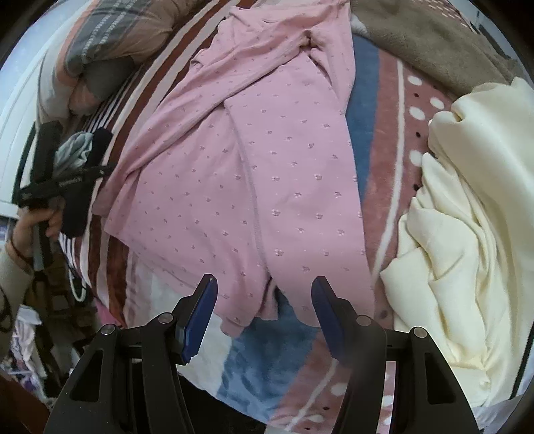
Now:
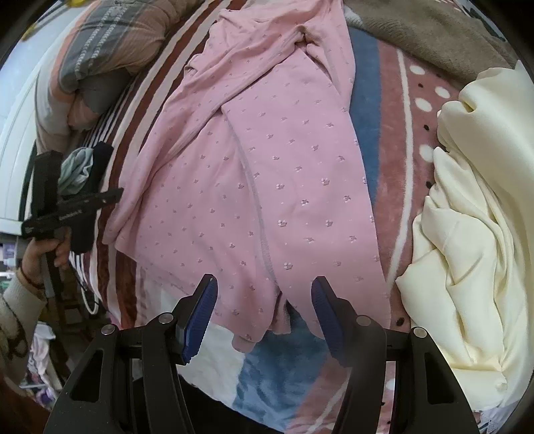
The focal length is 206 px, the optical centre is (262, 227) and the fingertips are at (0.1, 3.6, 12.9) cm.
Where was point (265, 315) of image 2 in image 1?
[254, 300]
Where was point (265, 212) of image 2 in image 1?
[260, 202]
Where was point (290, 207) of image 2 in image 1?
[284, 198]
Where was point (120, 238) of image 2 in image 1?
[115, 222]
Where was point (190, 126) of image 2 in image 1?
[191, 117]
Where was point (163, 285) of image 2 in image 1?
[154, 270]
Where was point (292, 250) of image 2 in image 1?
[284, 238]
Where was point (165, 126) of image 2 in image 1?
[166, 116]
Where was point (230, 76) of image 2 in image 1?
[235, 73]
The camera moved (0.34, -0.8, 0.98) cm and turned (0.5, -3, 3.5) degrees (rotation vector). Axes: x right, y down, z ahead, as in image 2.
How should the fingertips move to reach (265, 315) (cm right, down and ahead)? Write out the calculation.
Same point in image 1: (254, 300)
Lens distortion: too large to triangulate
Depth by eye ≈ 16.0 cm
Right of the camera ≈ 0.2 cm
Down from the camera ≈ 7.3 cm
Offset = (right, down, depth) - fingertips = (0.2, 7.3, 16.0) - (0.1, 3.6, 12.9) = (0.1, 3.7, 3.1) cm
Between the fingers? no
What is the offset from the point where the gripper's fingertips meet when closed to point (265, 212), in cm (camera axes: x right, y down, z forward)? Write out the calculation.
Same point in image 1: (260, 202)
Lens distortion: small
With the camera's turn undone = (260, 202) rotated by (-0.5, 3, -3.5) degrees = (269, 204)
Shift in y = 204 - 212 = -8 px, too small to triangulate
Depth by eye ≈ 16.4 cm
Right of the camera = (x - centre x) · depth / focal length = (265 - 262) · 16.4 / 206 = 0.2 cm
Down from the camera = (y - centre y) · depth / focal length = (212 - 227) · 16.4 / 206 = -1.2 cm
Offset = (right, down, depth) - fingertips = (0.2, -1.2, 16.4) - (0.1, 3.6, 12.9) = (0.1, -4.8, 3.5) cm
Between the fingers? no
